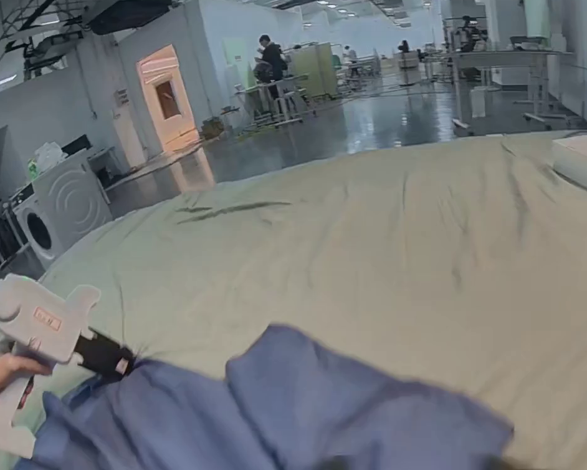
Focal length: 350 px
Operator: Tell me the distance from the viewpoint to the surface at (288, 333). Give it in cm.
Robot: 37 centimetres, roughly.
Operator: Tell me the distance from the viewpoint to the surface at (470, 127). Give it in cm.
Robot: 296 centimetres, roughly.
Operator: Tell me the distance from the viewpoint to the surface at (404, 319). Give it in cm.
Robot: 36 centimetres, roughly.
